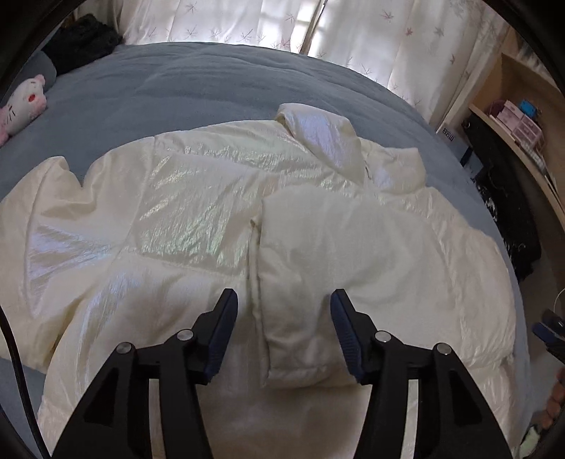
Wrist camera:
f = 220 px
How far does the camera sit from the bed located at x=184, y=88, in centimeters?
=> Its depth is about 32 cm.
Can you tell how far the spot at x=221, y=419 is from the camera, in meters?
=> I'd say 0.09 m.
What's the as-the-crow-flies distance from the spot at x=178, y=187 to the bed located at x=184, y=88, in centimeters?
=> ~31 cm
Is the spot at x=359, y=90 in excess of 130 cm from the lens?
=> no
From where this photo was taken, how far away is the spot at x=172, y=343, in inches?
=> Around 3 in.
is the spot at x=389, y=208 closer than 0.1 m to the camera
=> no
